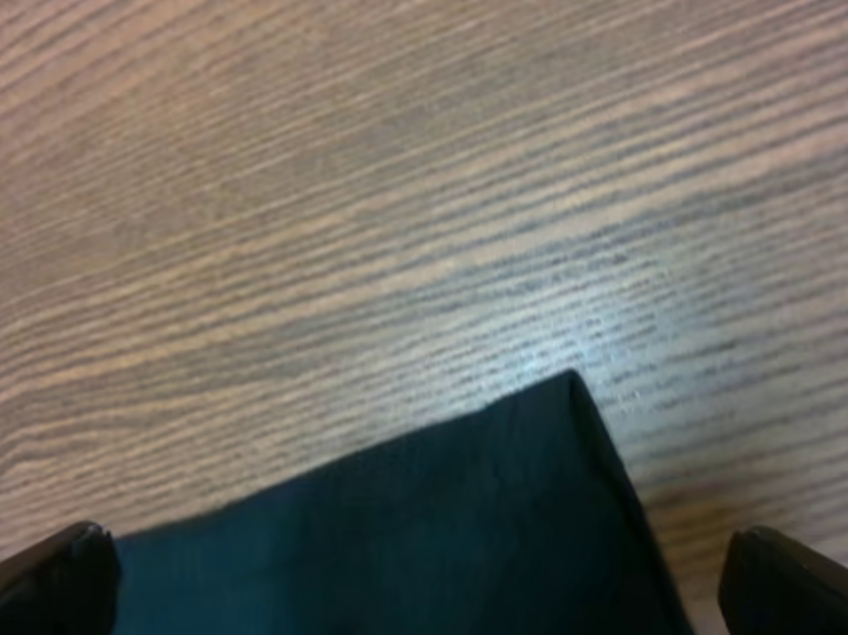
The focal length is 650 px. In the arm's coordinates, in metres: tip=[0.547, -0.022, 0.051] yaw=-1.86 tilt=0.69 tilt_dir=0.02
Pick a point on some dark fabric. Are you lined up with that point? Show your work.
Dark fabric: at (450, 561)
Going straight down, the gripper lands at: (481, 528)
Gap right in the image ~ -0.007 m
Gap up in the image ~ -0.007 m
Image right, in the arm's axes = (cos(yaw), sin(yaw)) = (cos(-1.86), sin(-1.86)) = (-0.285, -0.958)
Image up, in the arm's axes = (-sin(yaw), cos(yaw)) = (0.958, -0.285)
Move = gap right * image right + gap up * image up = -0.007 * (-0.285, -0.958) + (-0.007) * (0.958, -0.285) = (-0.005, 0.009) m
Target = tip + move = (0.547, -0.022) + (-0.005, 0.009) = (0.542, -0.013) m
Length of the move = sqrt((-0.005)**2 + 0.009**2) = 0.010 m
Lined up (within 0.02 m)? 0.010 < 0.02, so yes
